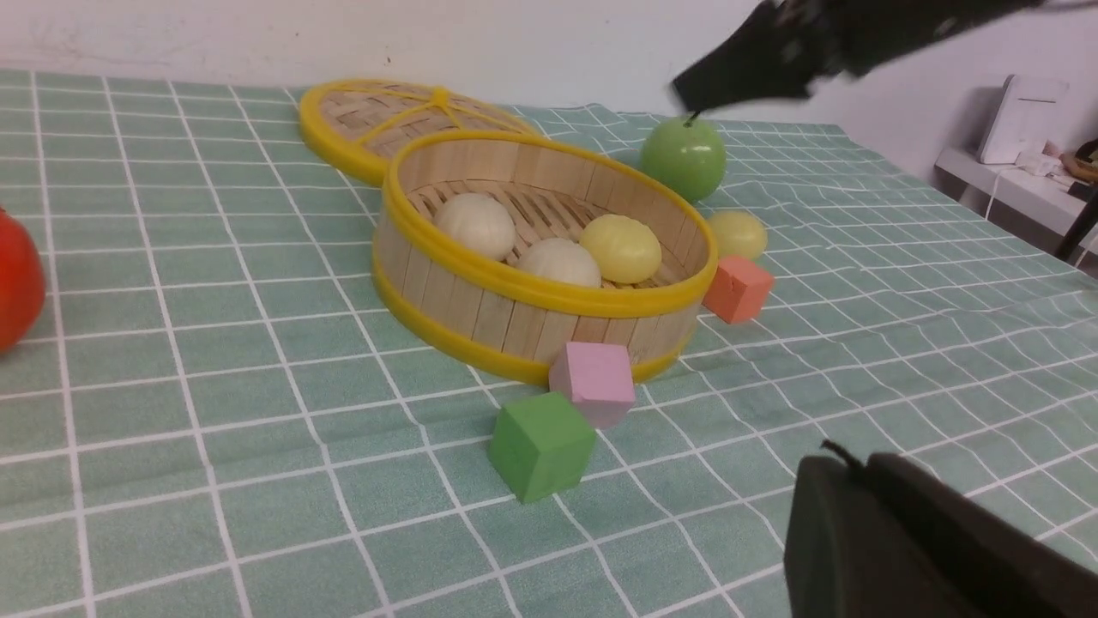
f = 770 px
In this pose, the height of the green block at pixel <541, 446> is three centimetres.
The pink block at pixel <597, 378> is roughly five centimetres across.
